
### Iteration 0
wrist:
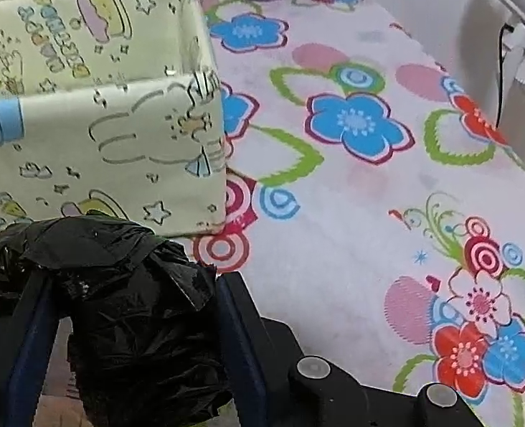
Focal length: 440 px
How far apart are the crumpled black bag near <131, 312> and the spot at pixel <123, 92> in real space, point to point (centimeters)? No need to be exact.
9
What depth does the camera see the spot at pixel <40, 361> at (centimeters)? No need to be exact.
8
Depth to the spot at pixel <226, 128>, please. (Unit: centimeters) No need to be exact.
30
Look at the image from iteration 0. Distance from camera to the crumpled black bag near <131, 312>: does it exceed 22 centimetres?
no
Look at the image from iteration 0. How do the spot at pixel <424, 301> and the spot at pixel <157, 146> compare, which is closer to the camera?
spot at pixel <157, 146>

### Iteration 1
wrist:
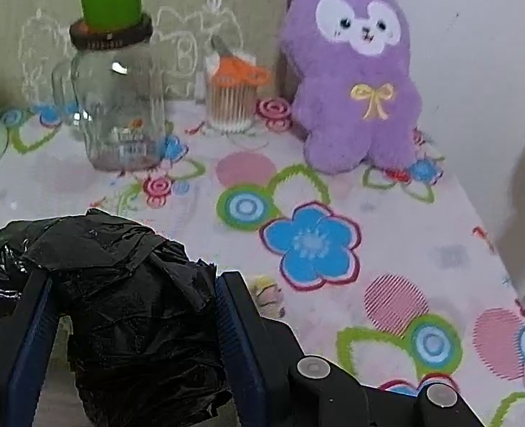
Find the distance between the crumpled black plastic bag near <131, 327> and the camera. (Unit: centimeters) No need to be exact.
10
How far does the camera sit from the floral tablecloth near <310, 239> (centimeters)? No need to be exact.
36
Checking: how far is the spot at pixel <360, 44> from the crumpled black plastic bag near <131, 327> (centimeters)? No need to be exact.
36

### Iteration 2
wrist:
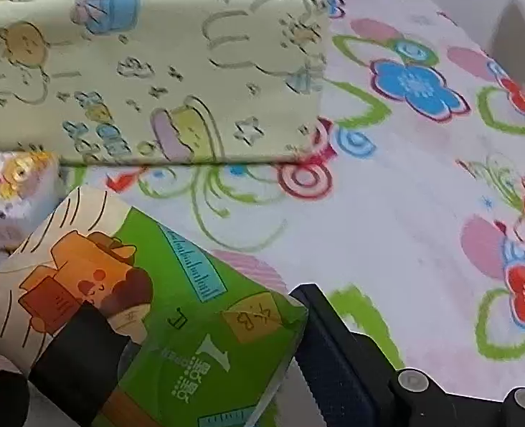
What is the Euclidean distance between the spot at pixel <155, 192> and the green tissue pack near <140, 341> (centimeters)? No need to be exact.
13
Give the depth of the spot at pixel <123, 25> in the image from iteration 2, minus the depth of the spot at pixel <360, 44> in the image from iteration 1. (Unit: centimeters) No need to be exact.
-22
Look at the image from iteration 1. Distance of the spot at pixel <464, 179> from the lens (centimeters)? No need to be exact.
68

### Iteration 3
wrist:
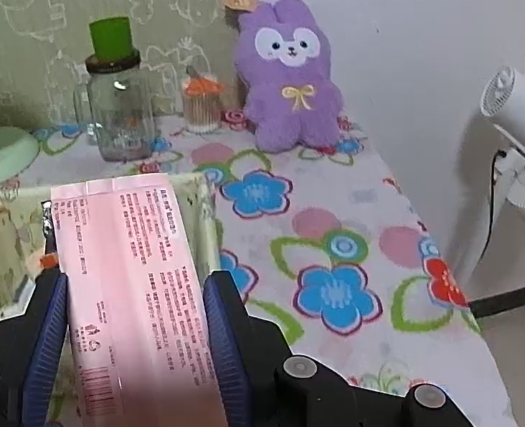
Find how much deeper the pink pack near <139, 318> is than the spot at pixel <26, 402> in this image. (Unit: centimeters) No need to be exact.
5
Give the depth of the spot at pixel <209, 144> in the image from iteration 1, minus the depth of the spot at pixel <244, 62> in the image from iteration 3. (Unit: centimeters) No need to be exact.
-13
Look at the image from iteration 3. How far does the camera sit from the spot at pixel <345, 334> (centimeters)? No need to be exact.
36
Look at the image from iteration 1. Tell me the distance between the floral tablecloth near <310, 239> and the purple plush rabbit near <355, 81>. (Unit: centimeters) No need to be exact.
15
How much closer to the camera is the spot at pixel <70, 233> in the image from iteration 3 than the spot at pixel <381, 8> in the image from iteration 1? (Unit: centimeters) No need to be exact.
28
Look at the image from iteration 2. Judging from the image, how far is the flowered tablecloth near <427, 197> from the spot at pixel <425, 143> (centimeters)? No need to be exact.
5
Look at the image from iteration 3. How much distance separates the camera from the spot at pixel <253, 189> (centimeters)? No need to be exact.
52
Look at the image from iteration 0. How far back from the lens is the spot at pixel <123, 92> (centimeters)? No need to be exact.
16
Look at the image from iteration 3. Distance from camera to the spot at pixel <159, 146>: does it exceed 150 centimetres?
no
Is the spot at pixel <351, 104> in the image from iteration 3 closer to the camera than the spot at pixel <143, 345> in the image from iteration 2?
no
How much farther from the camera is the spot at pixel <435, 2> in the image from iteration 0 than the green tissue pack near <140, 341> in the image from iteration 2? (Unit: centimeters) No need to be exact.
59
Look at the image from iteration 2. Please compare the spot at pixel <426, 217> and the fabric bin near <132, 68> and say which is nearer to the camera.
fabric bin near <132, 68>
